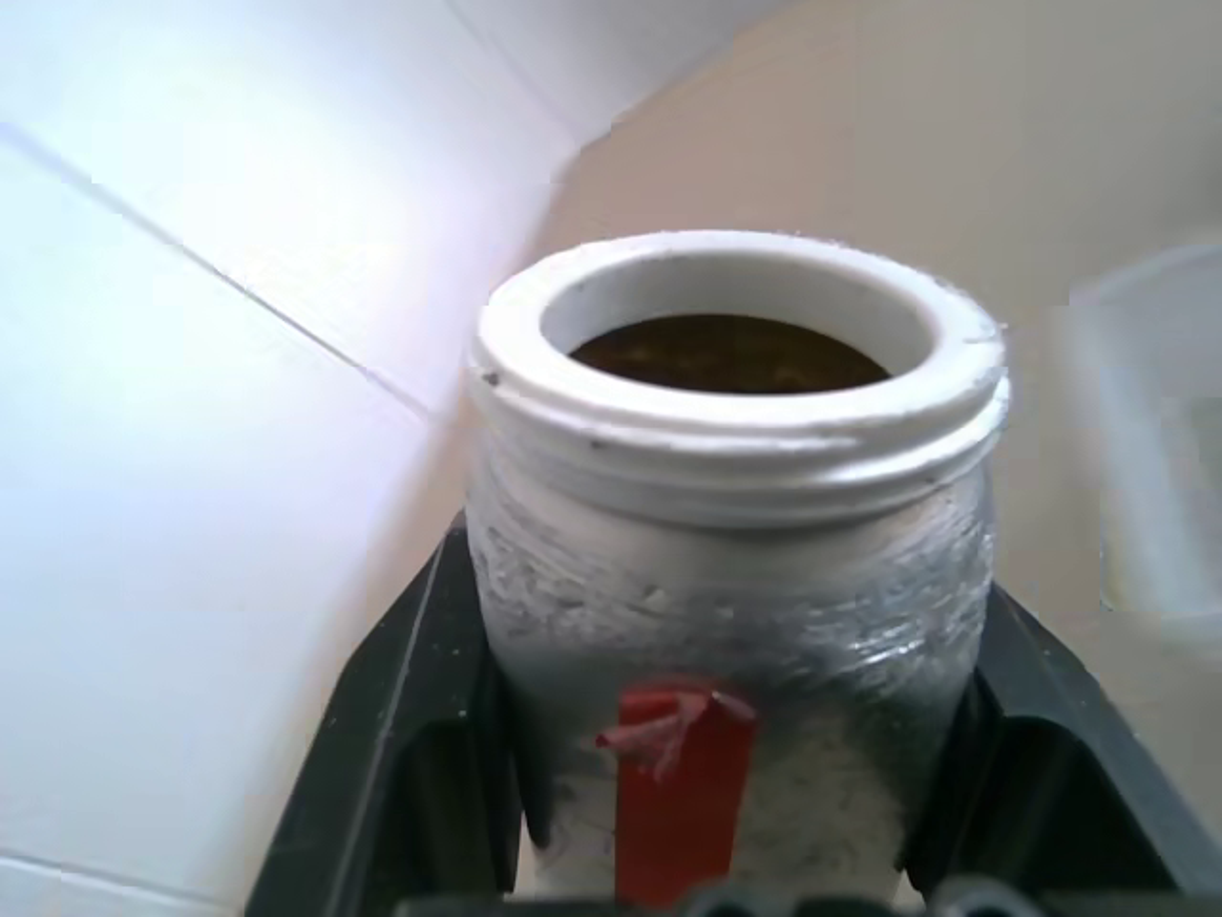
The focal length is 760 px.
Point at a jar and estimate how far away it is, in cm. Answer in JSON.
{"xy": [774, 549], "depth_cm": 5.3}
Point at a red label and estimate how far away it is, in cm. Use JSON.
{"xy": [659, 749], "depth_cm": 5.9}
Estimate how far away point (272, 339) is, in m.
0.588
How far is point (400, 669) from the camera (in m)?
0.063
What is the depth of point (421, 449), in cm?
66.3
